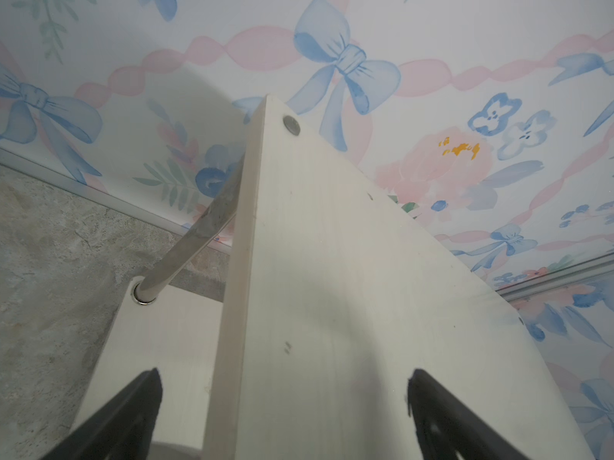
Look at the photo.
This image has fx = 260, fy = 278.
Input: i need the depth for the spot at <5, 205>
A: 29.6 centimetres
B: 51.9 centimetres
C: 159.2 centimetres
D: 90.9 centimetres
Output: A
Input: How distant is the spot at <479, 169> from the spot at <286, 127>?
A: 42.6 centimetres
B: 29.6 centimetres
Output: A
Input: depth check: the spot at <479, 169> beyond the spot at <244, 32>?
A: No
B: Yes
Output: B
